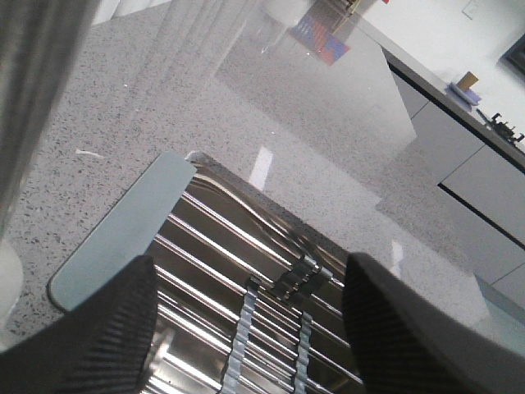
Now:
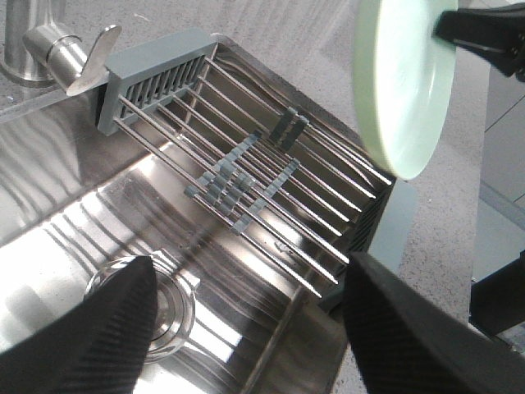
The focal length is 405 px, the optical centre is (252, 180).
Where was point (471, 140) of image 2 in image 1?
[449, 233]
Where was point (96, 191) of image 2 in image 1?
out of view
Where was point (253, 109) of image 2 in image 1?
[250, 255]
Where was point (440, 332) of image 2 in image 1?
on the gripper
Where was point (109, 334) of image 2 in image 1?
on the gripper
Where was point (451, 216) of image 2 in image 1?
hidden
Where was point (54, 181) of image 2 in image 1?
out of view
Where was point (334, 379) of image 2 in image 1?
out of view
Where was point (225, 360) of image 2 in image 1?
out of view
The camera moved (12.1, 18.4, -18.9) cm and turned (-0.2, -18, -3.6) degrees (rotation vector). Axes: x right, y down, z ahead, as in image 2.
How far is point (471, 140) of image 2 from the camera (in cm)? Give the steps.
In image 1: (449, 233)
Lens distortion: small
Without the rotation = (449, 233) rotated by (0.2, 18, 3.6) degrees = (637, 264)
Parallax in x = 637 - 471 = 166 px
Pixels from centre = 637 - 252 = 385 px
Depth = (focal length * move right - pixels from centre * move ahead) / parallax = (405 * 12.1 - 385 * (-18.9)) / 166 = (4900.5 - (-7276.5)) / 166 = 12177 / 166 = 73.4 cm
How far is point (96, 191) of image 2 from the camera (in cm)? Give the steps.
In image 1: out of view, so can't triangulate
Depth ~ 55.6 cm
